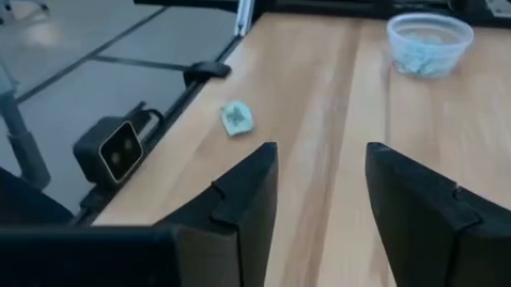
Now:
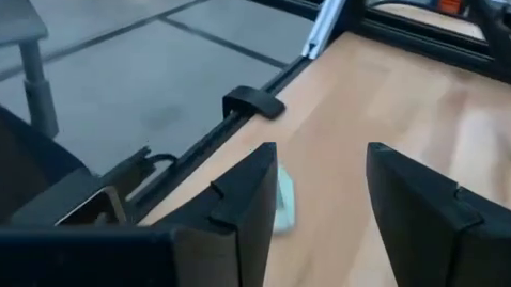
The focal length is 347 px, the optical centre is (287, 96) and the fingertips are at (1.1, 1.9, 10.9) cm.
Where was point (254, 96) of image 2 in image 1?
[208, 66]
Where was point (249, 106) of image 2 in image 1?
[204, 74]
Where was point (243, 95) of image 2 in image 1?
[199, 67]
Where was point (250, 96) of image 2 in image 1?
[205, 66]
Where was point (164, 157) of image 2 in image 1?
[154, 112]
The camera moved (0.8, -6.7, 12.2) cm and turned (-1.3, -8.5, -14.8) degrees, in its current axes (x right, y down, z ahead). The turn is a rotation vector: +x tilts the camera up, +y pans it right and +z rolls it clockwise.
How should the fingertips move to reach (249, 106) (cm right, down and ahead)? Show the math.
Same point in image 1: (204, 74)
Lens distortion: small
With the camera's turn undone = (204, 74) rotated by (1.3, 8.5, 14.8) degrees = (265, 53)
Disparity in y = 53 - 106 = -53 px
Pixels from centre = 53 - 96 = -43 px
Depth = (focal length * move down - pixels from centre * move ahead) / disparity = (347 * (-6.7) - (-43) * 12.2) / (-53) = (-2324.9 - (-524.6)) / (-53) = -1800.3 / (-53) = 34.0 cm
Right of the camera = (x - centre x) * depth / focal length = (249 - 287) * 34.0 / 347 = -3.7 cm
Down from the camera = (y - centre y) * depth / focal length = (106 - 96) * 34.0 / 347 = 1.0 cm
From the fingertips = (right, down, depth) - fingertips = (-3.7, 1.0, 34.0) - (1.1, 1.9, 10.9) = (-4.8, -0.9, 23.1) cm
Would closing now pinch that exact spot? no
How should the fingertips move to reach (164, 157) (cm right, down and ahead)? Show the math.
Same point in image 1: (154, 112)
Lens distortion: small
With the camera's turn undone = (154, 112) rotated by (1.3, 8.5, 14.8) degrees = (211, 77)
Disparity in y = 77 - 157 = -80 px
Pixels from centre = 77 - 96 = -19 px
Depth = (focal length * move down - pixels from centre * move ahead) / disparity = (347 * (-6.7) - (-19) * 12.2) / (-80) = (-2324.9 - (-231.8)) / (-80) = -2093.1 / (-80) = 26.2 cm
Right of the camera = (x - centre x) * depth / focal length = (164 - 287) * 26.2 / 347 = -9.3 cm
Down from the camera = (y - centre y) * depth / focal length = (157 - 96) * 26.2 / 347 = 4.6 cm
From the fingertips = (right, down, depth) - fingertips = (-9.3, 4.6, 26.2) - (1.1, 1.9, 10.9) = (-10.4, 2.7, 15.3) cm
Would closing now pinch that exact spot? no
